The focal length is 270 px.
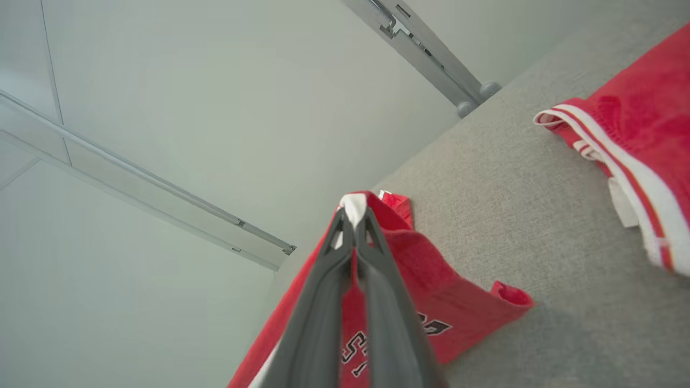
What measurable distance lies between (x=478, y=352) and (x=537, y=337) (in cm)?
3.8

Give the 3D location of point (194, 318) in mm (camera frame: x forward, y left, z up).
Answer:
(903, 514, -435)

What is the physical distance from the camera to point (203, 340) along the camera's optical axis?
2.897 feet

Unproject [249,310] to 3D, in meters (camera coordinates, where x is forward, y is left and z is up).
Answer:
(1.006, 0.357, -0.451)

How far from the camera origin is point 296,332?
0.197 ft

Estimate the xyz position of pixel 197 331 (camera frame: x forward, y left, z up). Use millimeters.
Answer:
(888, 497, -472)

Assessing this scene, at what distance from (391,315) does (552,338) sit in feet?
0.433

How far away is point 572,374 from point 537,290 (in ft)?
0.141

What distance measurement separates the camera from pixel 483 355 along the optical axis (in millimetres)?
163

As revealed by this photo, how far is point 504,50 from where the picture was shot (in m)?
0.543

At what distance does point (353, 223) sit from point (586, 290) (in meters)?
0.131

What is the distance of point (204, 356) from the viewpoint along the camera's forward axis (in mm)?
860

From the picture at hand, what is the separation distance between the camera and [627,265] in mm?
121

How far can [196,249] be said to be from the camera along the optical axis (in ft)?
3.358

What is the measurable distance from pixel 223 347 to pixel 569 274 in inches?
41.39

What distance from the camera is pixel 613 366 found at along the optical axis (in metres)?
0.110

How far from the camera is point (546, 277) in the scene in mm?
150
